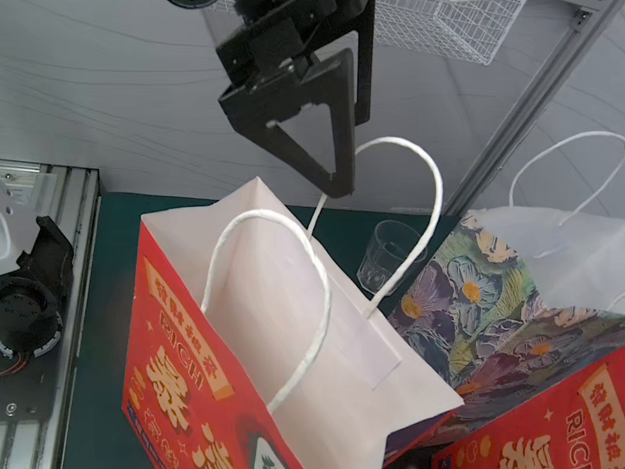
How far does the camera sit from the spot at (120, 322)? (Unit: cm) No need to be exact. 48 centimeters.
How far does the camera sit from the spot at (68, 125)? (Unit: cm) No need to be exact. 58 centimeters.
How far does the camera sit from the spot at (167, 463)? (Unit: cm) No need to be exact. 34 centimeters.
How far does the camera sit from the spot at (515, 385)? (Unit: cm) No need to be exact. 44 centimeters.
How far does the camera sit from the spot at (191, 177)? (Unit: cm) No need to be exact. 69 centimeters.
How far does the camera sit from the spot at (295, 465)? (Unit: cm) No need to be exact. 18 centimeters.
